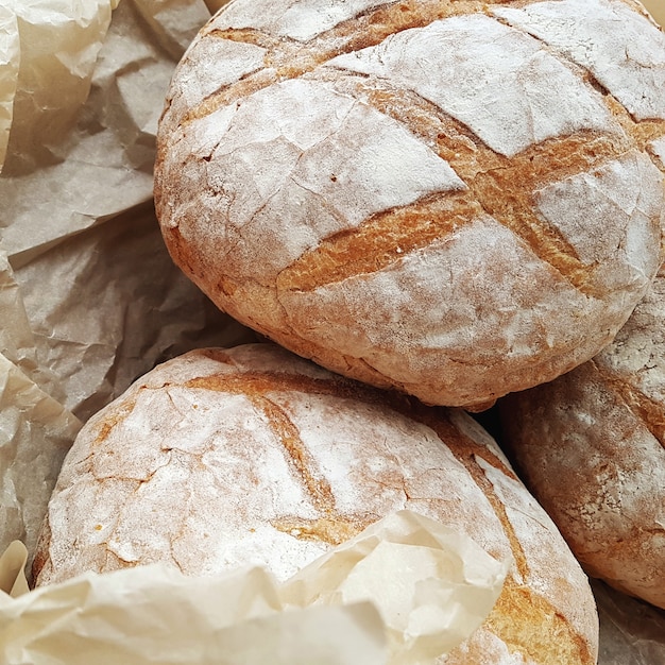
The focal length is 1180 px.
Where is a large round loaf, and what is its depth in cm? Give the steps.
Location: (606, 453)
Edge pixels: (609, 583), (660, 271)
Span in pixels = √((660 - 609)² + (583 - 271)²) = 316 px
Physical span ≈ 14.9 cm
Distance = focal length · physical span / span in pixels = 1180 · 14.9 / 316 = 55.6 cm
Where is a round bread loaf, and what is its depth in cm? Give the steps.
Location: (306, 489)
Edge pixels: (77, 442), (578, 565)
Span in pixels = √((578 - 77)² + (565 - 442)²) = 516 px
Physical span ≈ 21.2 cm
Distance = focal length · physical span / span in pixels = 1180 · 21.2 / 516 = 48.5 cm
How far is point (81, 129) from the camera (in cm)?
60.6
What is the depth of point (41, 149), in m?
0.59
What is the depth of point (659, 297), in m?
0.56
